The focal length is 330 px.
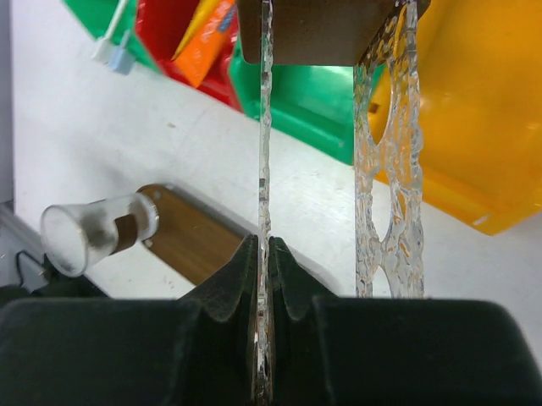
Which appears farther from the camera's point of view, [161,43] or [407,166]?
[161,43]

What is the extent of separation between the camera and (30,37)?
1.779 feet

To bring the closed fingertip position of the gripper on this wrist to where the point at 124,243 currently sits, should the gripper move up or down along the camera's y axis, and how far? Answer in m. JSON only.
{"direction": "down", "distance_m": 0.031}

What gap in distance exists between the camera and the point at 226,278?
93 mm

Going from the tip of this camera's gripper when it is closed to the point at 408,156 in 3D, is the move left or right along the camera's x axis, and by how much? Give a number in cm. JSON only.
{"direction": "right", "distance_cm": 5.4}

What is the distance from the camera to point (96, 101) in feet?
1.627

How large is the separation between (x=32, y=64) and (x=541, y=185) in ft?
2.305

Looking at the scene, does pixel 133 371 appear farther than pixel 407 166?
No

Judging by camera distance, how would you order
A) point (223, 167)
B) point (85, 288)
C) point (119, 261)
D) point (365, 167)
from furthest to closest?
point (85, 288) > point (119, 261) > point (223, 167) > point (365, 167)

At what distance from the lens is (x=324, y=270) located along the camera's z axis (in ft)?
1.203

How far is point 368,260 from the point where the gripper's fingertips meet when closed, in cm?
5.3

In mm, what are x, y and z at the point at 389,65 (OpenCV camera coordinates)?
(50, -57, 138)

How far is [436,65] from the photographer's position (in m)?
0.270

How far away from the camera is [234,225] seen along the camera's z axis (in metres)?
0.415

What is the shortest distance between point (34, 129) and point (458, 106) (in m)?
0.669

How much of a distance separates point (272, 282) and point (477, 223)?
0.221 m

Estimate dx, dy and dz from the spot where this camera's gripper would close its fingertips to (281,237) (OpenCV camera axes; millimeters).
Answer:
(17, 22, 237)

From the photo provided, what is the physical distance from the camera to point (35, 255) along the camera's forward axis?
697mm

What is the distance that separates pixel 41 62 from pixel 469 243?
663 millimetres

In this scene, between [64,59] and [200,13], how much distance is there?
0.312 meters

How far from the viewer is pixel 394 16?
0.131 metres

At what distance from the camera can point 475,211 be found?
0.243 m

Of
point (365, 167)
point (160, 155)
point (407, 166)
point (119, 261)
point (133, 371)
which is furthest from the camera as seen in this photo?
point (119, 261)

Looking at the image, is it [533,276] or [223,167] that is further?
[223,167]

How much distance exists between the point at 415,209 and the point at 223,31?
27.1 centimetres

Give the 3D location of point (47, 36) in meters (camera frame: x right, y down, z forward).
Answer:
(-0.349, -0.260, 0.519)

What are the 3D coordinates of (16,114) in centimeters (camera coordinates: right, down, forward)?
(-47.3, -16.3, 61.7)
